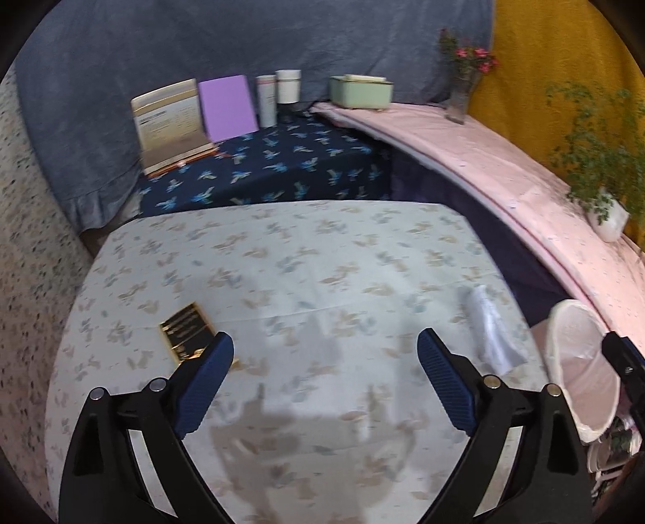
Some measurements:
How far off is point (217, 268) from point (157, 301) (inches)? My estimate is 3.7 in.
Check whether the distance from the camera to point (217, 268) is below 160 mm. No
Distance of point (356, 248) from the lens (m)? 0.329 m or so.
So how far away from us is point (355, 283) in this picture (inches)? 11.5 in or so.
